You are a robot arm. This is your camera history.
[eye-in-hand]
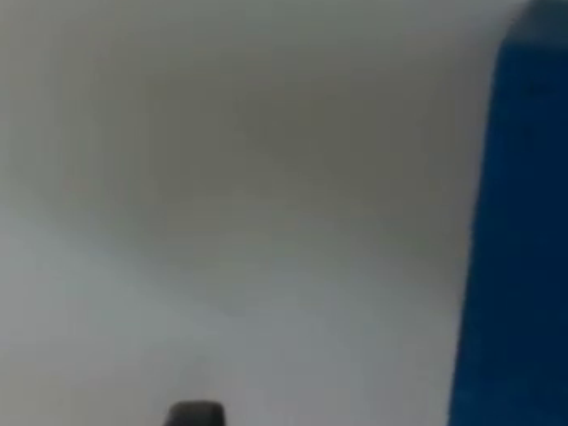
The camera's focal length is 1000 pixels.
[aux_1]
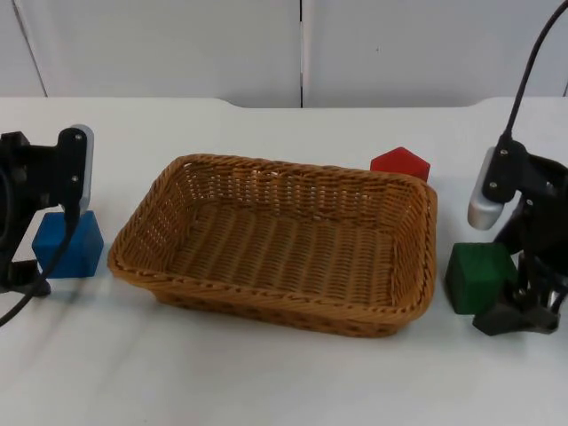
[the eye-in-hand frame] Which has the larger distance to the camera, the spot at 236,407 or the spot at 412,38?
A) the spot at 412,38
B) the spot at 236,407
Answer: B) the spot at 236,407
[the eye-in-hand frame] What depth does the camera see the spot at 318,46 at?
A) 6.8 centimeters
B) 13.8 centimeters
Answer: B) 13.8 centimeters
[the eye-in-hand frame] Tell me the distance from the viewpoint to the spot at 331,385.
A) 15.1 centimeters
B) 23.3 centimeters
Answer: A) 15.1 centimeters
